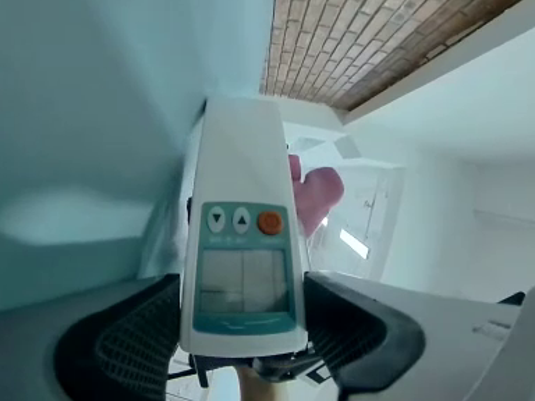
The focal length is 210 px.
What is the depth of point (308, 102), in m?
1.531
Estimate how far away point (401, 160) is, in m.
1.526
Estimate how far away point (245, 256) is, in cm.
9.0
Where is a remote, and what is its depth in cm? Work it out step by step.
Position in the image: (240, 240)
Endpoints: (187, 234), (298, 226)
Span in pixels = sqrt((298 - 187)^2 + (234 - 226)^2) = 111 px
Actual span: about 5.2 cm
Distance = focal length * actual span / span in pixels = 210 * 5.2 / 111 = 9.8 cm
